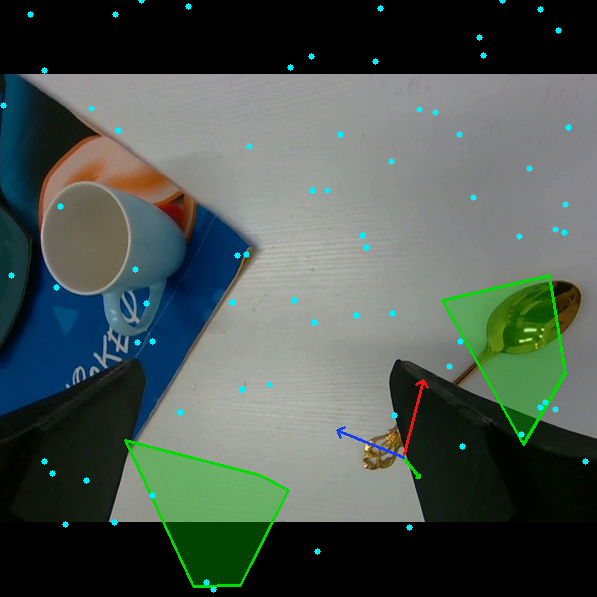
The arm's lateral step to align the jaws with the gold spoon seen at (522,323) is 0.179 m to the right.
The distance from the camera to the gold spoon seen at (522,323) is 0.286 m.
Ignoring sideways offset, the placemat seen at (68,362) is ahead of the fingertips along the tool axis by 0.160 m.
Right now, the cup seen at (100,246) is 0.244 m from the gripper tips.
